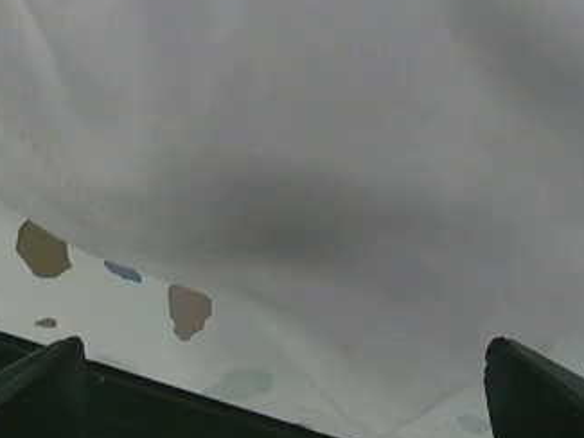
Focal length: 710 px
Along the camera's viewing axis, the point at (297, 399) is 20.5 cm out.
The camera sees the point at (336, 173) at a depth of 16.3 cm.
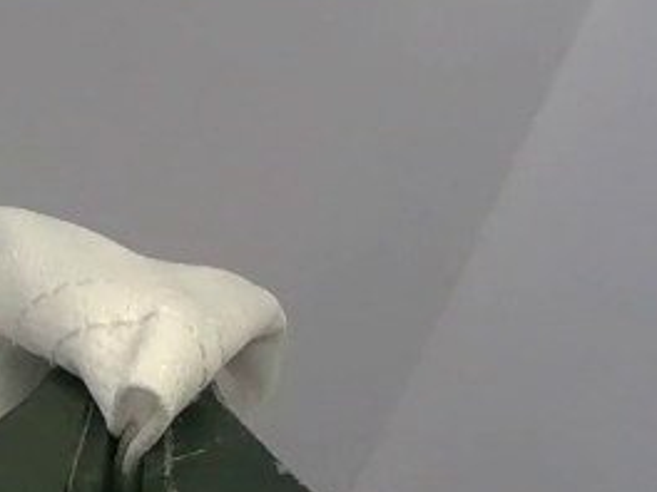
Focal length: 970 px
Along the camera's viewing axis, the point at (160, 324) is 11.7 cm out.
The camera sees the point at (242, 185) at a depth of 66.4 cm.
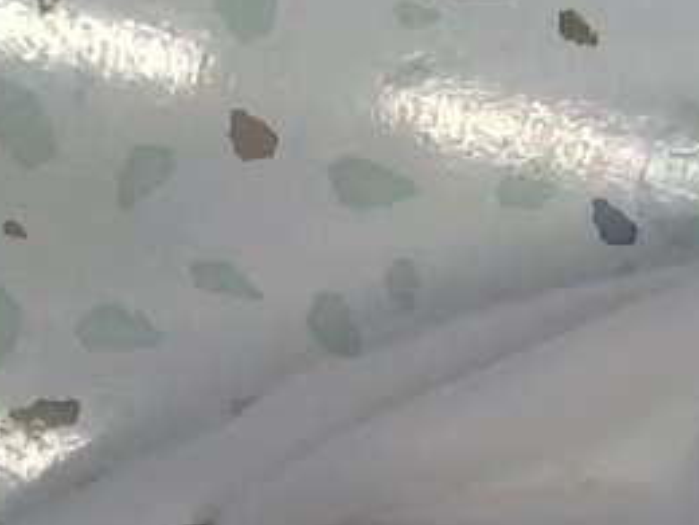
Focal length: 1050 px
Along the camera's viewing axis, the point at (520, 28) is 20.8 cm out.
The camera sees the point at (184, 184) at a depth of 21.1 cm.
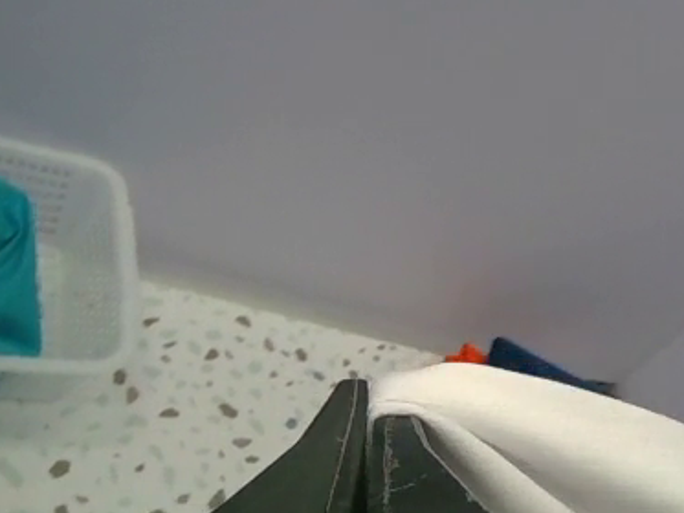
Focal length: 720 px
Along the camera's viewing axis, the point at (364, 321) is 93.1 cm out.
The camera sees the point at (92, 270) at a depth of 71.0 cm.
